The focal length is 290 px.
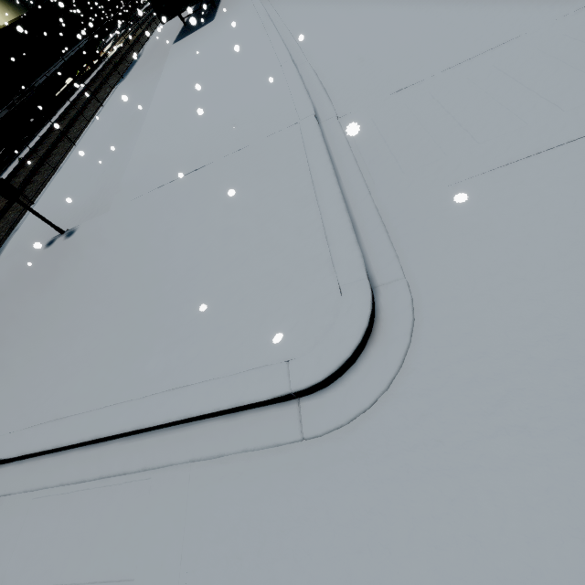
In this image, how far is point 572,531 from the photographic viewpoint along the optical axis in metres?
1.96

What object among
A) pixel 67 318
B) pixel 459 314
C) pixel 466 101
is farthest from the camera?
pixel 67 318

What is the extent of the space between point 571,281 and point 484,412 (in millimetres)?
1530

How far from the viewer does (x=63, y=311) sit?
541 cm

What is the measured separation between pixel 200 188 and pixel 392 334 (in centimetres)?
486

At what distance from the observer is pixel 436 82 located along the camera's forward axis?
211 inches

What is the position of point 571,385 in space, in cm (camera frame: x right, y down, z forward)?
(226, 75, 236)

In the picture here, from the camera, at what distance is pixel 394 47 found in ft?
22.0

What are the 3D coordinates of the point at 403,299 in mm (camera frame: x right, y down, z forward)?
(1224, 76, 3223)

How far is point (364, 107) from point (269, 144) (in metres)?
2.03

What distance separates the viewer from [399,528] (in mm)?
2279

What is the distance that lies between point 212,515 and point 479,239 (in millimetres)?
4060

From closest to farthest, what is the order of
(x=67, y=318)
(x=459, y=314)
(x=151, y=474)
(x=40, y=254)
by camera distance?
(x=459, y=314)
(x=151, y=474)
(x=67, y=318)
(x=40, y=254)

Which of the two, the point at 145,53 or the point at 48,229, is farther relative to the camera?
the point at 145,53

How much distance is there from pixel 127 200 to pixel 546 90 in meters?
8.18

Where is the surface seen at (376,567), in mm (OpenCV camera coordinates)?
(633, 2080, 2215)

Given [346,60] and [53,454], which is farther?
[346,60]

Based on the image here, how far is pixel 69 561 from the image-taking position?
3107 mm

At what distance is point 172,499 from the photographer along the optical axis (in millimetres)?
3066

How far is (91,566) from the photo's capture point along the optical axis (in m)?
3.01

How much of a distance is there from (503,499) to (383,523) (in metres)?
0.90

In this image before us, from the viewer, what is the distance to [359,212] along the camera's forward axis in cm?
418

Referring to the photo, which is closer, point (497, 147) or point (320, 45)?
point (497, 147)
